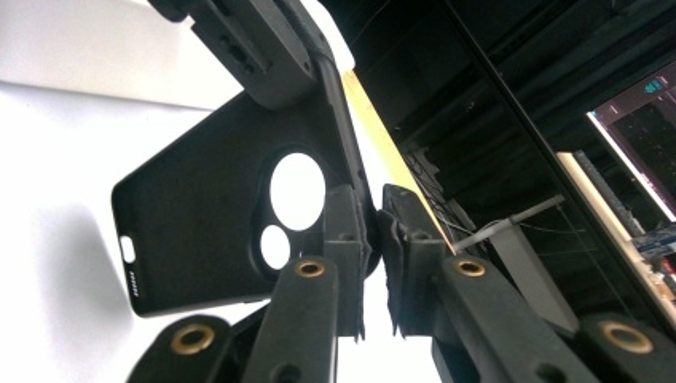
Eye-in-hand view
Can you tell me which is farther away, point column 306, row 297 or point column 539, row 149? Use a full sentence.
Of the two, point column 306, row 297 and point column 539, row 149, the farther is point column 539, row 149.
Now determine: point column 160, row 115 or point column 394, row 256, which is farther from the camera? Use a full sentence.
Ranking point column 160, row 115 and point column 394, row 256 by depth, the farther comes out as point column 160, row 115.
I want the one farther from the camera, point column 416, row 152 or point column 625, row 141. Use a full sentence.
As for point column 416, row 152 and point column 625, row 141, the farther away is point column 416, row 152.
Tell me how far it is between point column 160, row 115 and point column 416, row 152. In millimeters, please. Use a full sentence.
The real-world distance between point column 160, row 115 and point column 416, row 152 is approximately 2043 mm.
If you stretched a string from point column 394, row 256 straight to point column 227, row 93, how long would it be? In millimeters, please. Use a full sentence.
Point column 394, row 256 and point column 227, row 93 are 274 mm apart.
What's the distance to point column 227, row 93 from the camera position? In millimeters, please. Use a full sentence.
From where the picture was taken, point column 227, row 93 is about 308 mm away.
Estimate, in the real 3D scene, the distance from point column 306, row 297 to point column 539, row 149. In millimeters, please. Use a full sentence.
As the crow flies, point column 306, row 297 to point column 539, row 149 is 1104 mm.
